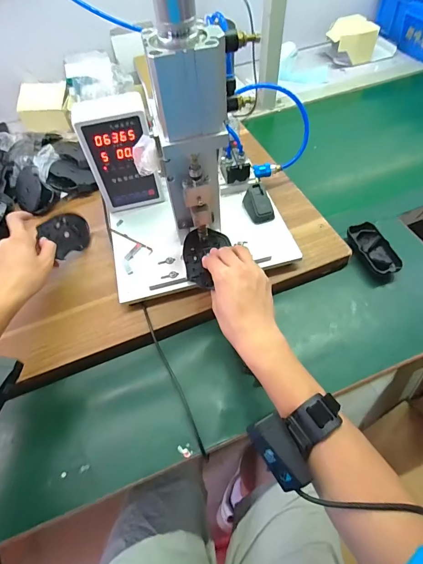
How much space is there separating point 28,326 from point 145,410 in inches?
8.89

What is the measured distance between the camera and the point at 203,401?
0.472 metres

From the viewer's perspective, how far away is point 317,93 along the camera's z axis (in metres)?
0.972

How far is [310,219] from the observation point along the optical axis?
60.8 centimetres

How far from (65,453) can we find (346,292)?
19.74 inches

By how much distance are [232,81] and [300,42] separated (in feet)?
3.466

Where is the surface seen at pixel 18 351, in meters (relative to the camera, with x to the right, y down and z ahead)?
(-0.282, 0.101, 0.478)

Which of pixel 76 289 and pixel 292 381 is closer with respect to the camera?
pixel 292 381

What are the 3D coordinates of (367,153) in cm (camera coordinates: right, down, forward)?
(56.4, -46.5, 118.6)

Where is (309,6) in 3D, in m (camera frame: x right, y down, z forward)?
(0.334, -0.943, 1.117)

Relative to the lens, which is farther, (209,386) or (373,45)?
(373,45)

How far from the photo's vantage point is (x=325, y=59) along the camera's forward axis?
102.4cm

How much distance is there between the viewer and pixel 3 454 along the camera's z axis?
457mm

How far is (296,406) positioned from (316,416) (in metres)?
0.022

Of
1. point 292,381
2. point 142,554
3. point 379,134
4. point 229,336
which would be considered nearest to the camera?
point 292,381

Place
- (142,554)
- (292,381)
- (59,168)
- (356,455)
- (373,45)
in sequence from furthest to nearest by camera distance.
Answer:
(373,45) → (59,168) → (142,554) → (292,381) → (356,455)

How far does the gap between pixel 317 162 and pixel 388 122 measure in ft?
0.821

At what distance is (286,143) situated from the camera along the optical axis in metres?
0.966

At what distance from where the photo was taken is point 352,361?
0.478 metres

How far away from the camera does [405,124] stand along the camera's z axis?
109.4 cm

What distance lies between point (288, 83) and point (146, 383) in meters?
0.916

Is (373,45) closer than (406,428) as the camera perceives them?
No

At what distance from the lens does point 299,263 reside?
556 mm
